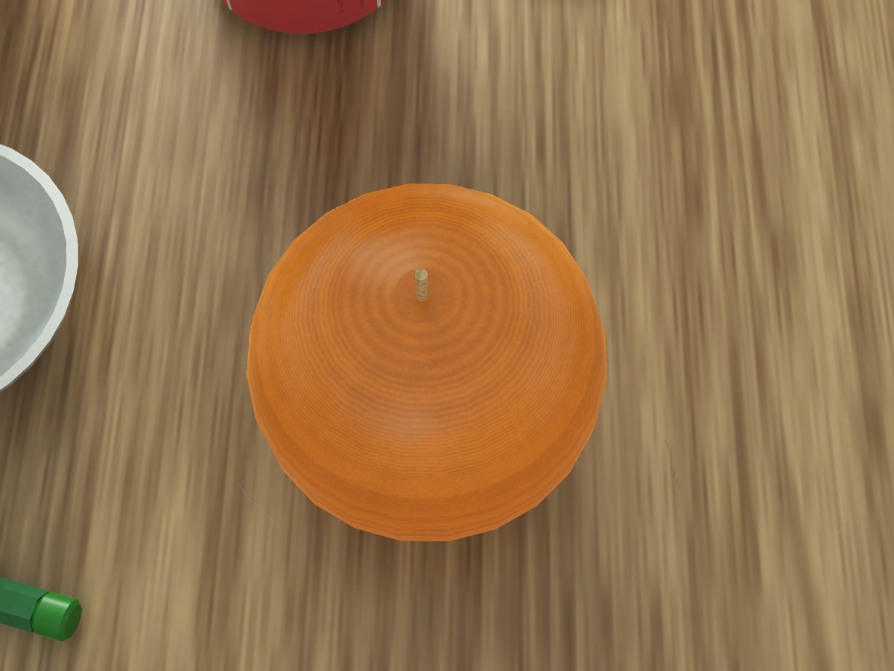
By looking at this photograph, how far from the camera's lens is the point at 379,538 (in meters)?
0.287

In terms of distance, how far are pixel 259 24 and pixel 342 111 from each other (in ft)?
0.123

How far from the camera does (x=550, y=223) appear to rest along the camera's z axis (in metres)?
0.320

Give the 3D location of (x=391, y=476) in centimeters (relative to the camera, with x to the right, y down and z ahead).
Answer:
(-1.1, 2.9, 22.9)

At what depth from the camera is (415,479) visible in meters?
0.229

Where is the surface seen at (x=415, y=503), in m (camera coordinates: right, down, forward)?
(-0.007, 0.035, 0.234)

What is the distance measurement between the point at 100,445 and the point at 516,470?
124 millimetres

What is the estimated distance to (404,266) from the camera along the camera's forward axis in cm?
23.0

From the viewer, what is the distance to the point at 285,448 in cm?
24.1

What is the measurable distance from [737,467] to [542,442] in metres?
0.082

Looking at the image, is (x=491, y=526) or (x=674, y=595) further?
(x=674, y=595)

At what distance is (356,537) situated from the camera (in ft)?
0.942

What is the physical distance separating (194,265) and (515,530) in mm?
118

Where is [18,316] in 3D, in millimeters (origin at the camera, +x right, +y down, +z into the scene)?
(-118, -5, 306)

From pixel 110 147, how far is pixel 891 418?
23.5 centimetres

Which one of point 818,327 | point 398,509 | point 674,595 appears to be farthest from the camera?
point 818,327

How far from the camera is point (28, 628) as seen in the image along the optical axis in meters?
0.273

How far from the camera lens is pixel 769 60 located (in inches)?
13.40

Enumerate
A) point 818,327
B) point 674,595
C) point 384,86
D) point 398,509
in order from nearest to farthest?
1. point 398,509
2. point 674,595
3. point 818,327
4. point 384,86

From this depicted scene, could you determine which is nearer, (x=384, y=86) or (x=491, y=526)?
(x=491, y=526)

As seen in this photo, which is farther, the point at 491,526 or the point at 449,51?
the point at 449,51

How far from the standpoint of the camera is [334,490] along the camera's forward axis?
239 mm
